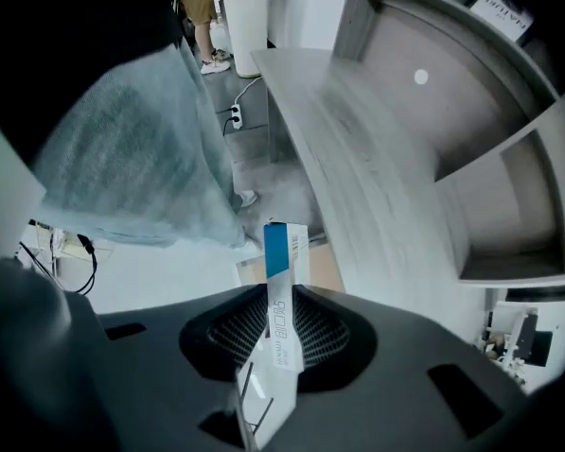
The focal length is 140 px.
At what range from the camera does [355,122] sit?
26.7 cm

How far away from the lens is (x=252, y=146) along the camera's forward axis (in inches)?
35.83

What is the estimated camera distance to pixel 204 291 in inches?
38.10

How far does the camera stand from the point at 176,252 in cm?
98.9

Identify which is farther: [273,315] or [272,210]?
[272,210]

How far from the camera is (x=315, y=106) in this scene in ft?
0.886

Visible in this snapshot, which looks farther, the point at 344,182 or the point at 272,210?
the point at 272,210

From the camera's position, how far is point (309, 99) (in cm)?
27.4

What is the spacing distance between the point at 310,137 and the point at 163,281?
4.725 feet

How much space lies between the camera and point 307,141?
0.821 feet

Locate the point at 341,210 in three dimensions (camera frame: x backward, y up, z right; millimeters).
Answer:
(-230, 26, 99)

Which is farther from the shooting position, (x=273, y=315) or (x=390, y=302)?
(x=390, y=302)

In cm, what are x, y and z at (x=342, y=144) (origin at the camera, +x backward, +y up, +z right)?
(-25.3, 16.5, 12.3)

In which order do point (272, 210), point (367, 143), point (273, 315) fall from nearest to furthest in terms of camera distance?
point (273, 315) < point (367, 143) < point (272, 210)

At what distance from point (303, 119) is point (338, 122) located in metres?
0.081

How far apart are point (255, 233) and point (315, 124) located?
78.8 centimetres

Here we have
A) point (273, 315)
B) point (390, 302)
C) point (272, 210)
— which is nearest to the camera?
point (273, 315)

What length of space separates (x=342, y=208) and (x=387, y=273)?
14.3 cm

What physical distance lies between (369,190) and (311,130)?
16.6 centimetres

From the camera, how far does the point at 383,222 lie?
9.03 inches

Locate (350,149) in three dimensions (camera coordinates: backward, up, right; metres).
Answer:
(-0.252, 0.153, 0.139)

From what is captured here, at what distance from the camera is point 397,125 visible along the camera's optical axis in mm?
276

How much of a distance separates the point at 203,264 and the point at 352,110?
3.958 ft
